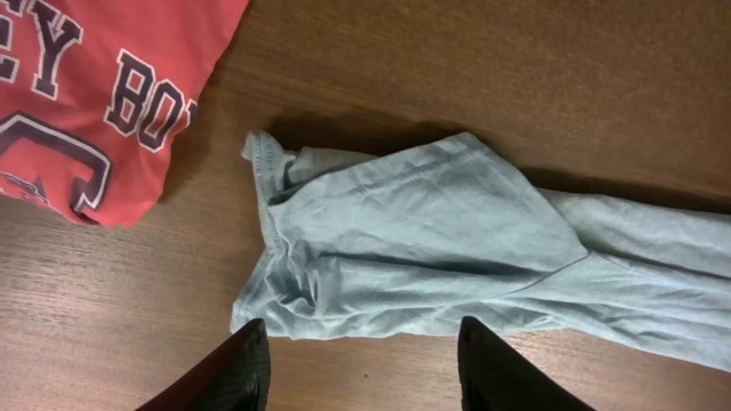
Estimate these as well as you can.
Distance of pixel x=177, y=201 from the lens (inches)?
It's about 10.1 inches away.

What depth does the camera see pixel x=658, y=207 at (inches)?
That's 11.1 inches.

What's the camera depth reading for pixel x=629, y=140 (inches)?
It's roughly 10.8 inches from the lens.

